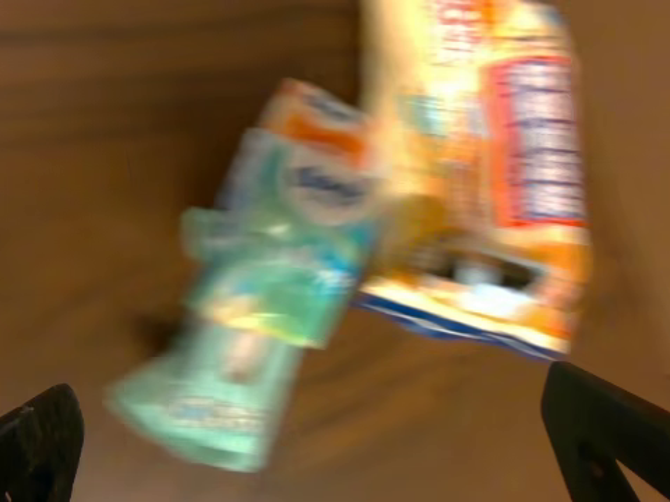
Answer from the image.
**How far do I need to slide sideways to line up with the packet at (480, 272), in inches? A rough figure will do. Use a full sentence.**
The lateral shift required before the jaws line up with the packet at (480, 272) is 3 in right.

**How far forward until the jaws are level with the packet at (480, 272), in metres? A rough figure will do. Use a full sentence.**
Along the tool axis, the packet at (480, 272) sits beyond the tool tip by 0.10 m.

